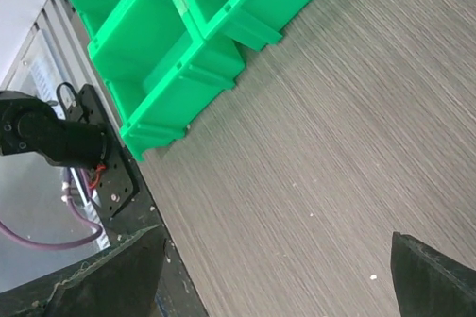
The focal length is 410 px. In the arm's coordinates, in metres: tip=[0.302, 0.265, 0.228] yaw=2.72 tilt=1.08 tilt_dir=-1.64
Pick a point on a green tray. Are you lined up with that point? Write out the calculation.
Green tray: at (241, 0)
Spot straight below the gripper: (423, 234)
Offset right in the image ≈ -0.125 m
Offset up in the image ≈ 0.196 m
Image right, in the arm's axes = (cos(yaw), sin(yaw)) = (cos(2.72), sin(2.72)) = (-0.912, 0.409)
Image up, in the arm's axes = (-sin(yaw), cos(yaw)) = (-0.409, -0.912)
Move = offset right * image right + offset up * image up = -0.125 * (-0.912, 0.409) + 0.196 * (-0.409, -0.912) = (0.034, -0.230) m
Goal = tip + move = (0.302, 0.265) + (0.034, -0.230) = (0.336, 0.035) m
Distance to move = sqrt(0.034^2 + (-0.230)^2) = 0.232 m
Lined up (within 0.02 m)? 0.232 >= 0.02, so no
